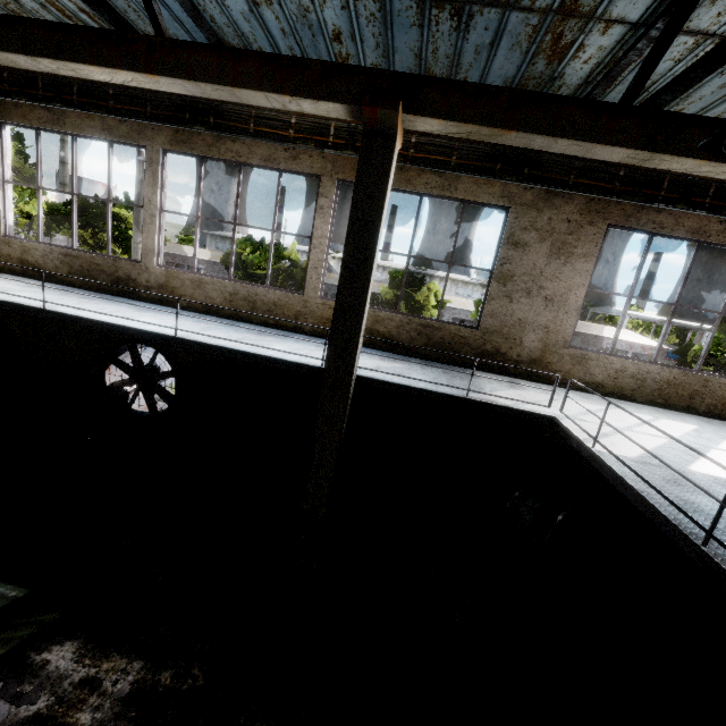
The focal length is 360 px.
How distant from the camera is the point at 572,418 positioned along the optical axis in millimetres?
6004

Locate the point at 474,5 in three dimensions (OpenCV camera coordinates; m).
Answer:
(1.55, -4.97, 5.04)

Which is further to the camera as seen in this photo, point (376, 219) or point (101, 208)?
point (101, 208)

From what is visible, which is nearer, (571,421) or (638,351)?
(571,421)

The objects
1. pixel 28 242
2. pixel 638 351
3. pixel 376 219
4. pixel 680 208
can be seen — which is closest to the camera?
pixel 376 219

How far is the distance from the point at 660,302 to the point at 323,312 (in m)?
7.28

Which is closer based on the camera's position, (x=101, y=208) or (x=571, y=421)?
(x=571, y=421)

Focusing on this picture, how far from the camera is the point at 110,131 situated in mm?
8234

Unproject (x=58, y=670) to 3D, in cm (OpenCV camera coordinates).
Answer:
(-399, 404, 476)

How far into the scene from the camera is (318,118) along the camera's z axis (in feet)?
24.9

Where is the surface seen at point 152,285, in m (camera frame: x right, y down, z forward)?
(-5.15, -1.90, 8.89)

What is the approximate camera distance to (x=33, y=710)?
4332 millimetres

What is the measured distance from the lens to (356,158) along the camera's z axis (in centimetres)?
775

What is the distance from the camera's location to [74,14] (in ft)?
23.1

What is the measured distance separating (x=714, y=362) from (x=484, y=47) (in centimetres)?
2736

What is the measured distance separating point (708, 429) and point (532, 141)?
6476 millimetres

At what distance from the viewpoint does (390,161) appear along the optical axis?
4.88 m

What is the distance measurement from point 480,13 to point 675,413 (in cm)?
837

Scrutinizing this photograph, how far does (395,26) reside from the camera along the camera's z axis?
5.74 m

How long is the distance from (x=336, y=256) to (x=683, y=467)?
49325 mm

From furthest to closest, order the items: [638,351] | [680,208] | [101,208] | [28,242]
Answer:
1. [638,351]
2. [101,208]
3. [28,242]
4. [680,208]

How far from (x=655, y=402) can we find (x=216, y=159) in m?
11.2

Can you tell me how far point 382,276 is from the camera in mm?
50844
